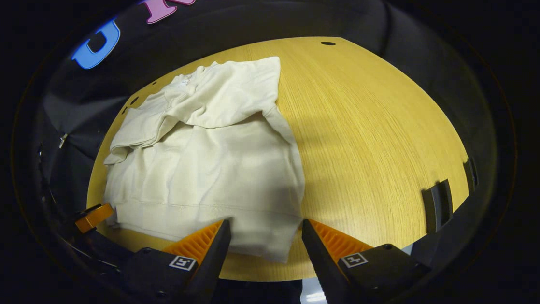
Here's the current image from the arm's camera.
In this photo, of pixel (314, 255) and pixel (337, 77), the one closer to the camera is pixel (314, 255).
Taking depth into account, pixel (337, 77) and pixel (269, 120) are 21.6 centimetres apart.
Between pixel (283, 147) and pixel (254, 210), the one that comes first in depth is pixel (254, 210).
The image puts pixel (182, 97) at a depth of 25.2 centimetres.
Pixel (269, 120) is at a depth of 19.3 centimetres.
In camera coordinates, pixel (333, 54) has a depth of 34.9 centimetres.
